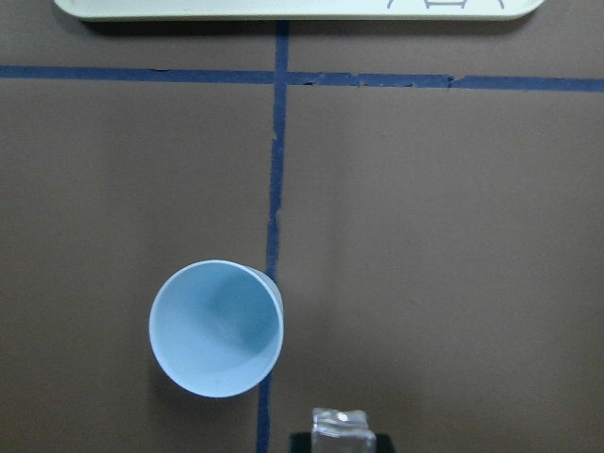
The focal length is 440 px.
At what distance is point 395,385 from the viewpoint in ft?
1.053

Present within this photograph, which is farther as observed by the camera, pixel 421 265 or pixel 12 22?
pixel 12 22

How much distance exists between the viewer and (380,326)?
32.3cm

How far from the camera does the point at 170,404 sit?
1.085 ft

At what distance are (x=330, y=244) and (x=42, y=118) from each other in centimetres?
24.7

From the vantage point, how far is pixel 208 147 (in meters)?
0.334

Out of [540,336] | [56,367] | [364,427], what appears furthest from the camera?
[56,367]

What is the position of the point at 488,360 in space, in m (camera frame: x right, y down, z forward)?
(0.135, 0.099, 0.317)

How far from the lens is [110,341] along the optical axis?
13.19 inches

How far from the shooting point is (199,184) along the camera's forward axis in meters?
0.334

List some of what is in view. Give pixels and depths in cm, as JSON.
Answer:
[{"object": "pale blue cup", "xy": [215, 328], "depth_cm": 31.9}]

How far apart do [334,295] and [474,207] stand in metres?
0.122

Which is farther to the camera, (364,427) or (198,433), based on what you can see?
(198,433)

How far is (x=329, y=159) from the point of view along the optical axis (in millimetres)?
328

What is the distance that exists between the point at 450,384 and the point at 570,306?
103mm

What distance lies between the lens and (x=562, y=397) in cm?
31.4

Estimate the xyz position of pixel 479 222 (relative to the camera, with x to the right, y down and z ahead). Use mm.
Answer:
(130, -2, 320)

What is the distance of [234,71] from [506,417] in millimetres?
326
